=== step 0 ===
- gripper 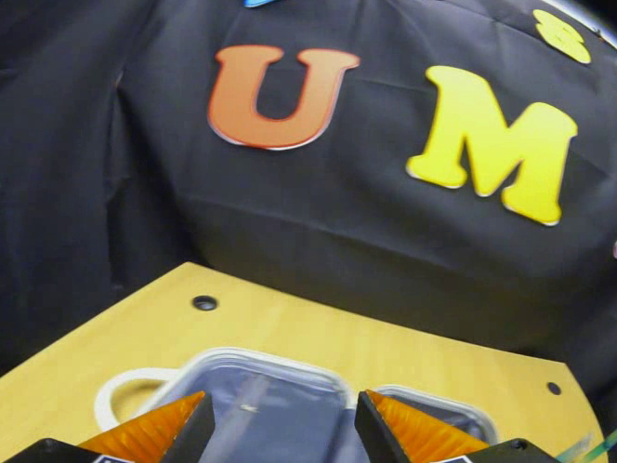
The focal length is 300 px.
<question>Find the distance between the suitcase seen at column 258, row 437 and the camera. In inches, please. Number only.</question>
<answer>8.7</answer>
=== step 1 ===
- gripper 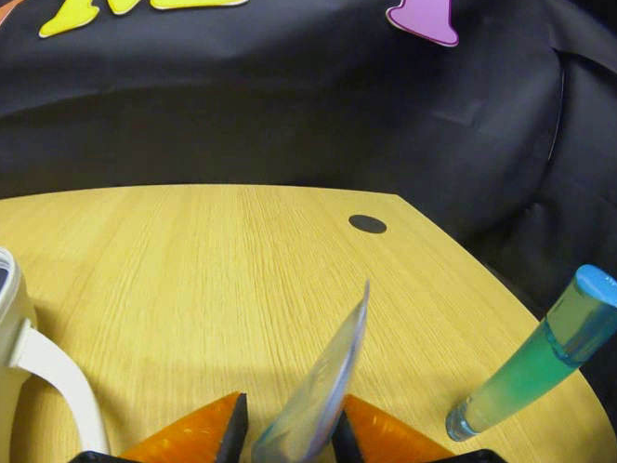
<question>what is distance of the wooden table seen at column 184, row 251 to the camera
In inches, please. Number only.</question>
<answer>10.8</answer>
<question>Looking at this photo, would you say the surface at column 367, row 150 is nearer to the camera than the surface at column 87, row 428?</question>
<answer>no</answer>
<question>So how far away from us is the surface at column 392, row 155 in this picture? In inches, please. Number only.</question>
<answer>19.0</answer>
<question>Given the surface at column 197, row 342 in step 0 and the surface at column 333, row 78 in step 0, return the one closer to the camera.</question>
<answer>surface at column 197, row 342 in step 0</answer>
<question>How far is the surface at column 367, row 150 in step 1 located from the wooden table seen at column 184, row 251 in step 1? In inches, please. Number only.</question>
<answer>13.5</answer>
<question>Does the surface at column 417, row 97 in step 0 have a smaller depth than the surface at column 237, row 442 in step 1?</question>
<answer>no</answer>
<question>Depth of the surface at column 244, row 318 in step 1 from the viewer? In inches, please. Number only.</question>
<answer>8.1</answer>
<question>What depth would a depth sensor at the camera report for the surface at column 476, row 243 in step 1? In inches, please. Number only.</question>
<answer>24.3</answer>
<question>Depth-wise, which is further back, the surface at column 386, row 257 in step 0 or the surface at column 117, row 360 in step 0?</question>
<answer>surface at column 386, row 257 in step 0</answer>
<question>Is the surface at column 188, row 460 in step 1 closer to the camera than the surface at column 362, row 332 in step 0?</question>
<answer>yes</answer>
